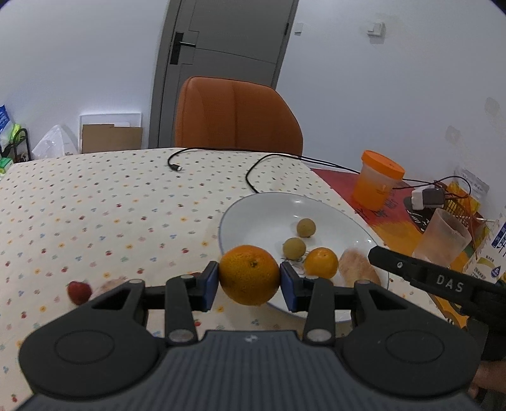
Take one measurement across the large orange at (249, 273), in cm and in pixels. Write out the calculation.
True size ~ 3.6 cm
Edges: (249, 245), (249, 305)
Size in pixels = 305 - 245 = 60 px
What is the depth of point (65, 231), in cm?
22.1
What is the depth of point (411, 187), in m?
0.69
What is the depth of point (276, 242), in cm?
29.3
